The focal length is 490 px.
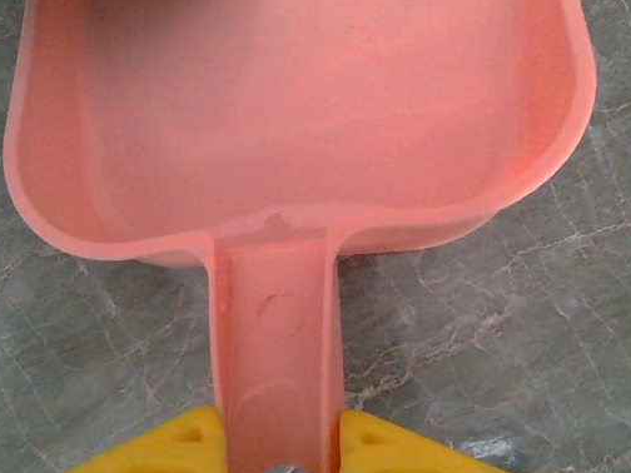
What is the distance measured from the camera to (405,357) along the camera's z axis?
147 millimetres

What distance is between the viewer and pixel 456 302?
0.485 feet

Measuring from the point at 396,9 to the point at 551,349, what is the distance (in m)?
0.11

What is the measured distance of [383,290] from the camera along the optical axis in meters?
0.15

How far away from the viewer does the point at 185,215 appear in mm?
144

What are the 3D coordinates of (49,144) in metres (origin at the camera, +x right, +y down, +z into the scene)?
(-0.073, -0.025, 0.132)

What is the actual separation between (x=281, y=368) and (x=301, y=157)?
0.07m

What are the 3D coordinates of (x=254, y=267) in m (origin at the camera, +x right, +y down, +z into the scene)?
(-0.013, 0.007, 0.105)

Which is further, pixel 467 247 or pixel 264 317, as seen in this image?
pixel 467 247

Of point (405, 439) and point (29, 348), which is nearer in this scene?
point (405, 439)

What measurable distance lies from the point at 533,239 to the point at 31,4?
0.528ft

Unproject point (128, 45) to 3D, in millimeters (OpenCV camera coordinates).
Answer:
(-60, -61, 154)

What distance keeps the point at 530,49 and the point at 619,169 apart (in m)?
0.05

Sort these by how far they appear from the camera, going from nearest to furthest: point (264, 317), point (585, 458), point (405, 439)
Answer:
1. point (405, 439)
2. point (264, 317)
3. point (585, 458)

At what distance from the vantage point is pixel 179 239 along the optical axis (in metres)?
0.10

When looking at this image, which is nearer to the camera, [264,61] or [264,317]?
[264,317]

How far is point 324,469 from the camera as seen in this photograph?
8.4 cm

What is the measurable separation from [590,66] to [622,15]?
6.9cm

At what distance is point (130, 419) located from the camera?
0.485 feet

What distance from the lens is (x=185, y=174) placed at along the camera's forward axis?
0.480ft

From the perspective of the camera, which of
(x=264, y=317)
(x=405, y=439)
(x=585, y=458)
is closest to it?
(x=405, y=439)

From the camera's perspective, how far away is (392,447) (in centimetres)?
7.5

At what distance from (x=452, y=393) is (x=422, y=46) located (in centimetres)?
10.3
